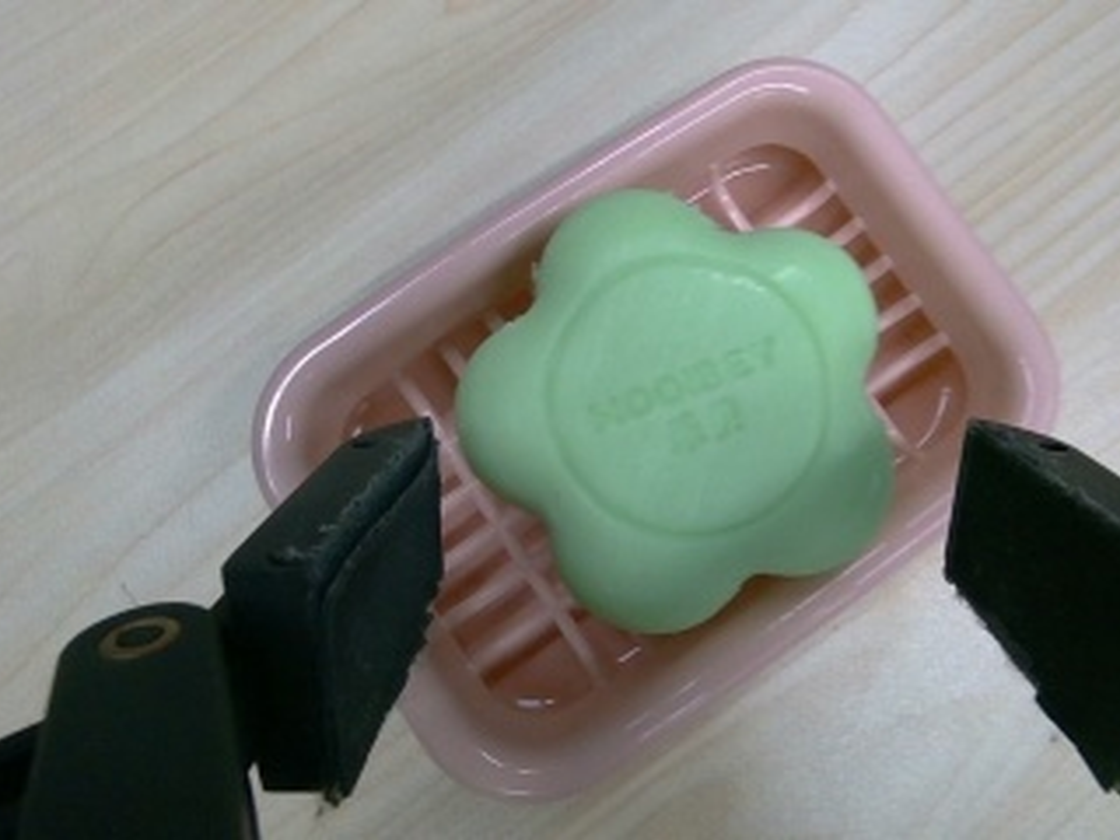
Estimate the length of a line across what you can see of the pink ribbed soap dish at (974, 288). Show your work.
Actual size ~ 8.8 cm
Edge pixels: (497, 207), (807, 640)
Size in pixels = sqrt((807 - 497)**2 + (640 - 207)**2) = 533 px
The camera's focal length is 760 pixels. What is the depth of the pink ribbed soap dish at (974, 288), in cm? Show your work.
Distance from the camera = focal length * actual size / size in pixels = 760 * 8.8 / 533 = 12.5 cm
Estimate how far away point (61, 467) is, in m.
0.15
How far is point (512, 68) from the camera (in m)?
0.16
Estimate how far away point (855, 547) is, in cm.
10.9
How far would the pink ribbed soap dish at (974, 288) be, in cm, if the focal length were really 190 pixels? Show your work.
Distance from the camera = focal length * actual size / size in pixels = 190 * 8.8 / 533 = 3.1 cm
